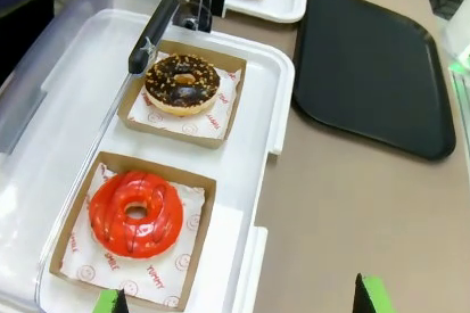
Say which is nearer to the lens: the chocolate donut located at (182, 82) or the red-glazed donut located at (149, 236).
The red-glazed donut.
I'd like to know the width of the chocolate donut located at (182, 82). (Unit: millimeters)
91 mm.
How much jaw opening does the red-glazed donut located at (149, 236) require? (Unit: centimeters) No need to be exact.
9 cm.
